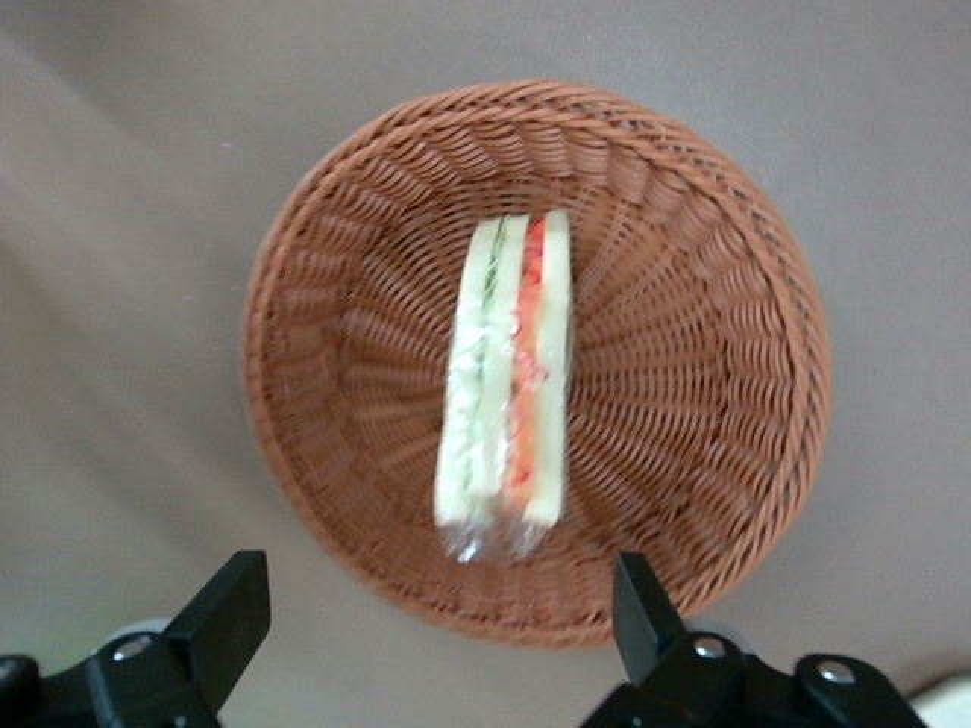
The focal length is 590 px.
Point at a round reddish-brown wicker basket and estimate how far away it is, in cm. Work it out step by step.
Pixel: (713, 455)
Edge pixels: (269, 461), (803, 260)
Size in pixels = √((803 − 269)² + (461 − 260)²) = 571 px
True size ≈ 28.8 cm
Depth = focal length × true size ÷ size in pixels = 590 × 28.8 ÷ 571 = 29.8 cm
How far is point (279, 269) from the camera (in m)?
0.30
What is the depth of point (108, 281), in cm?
38.4
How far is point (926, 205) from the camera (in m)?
0.28
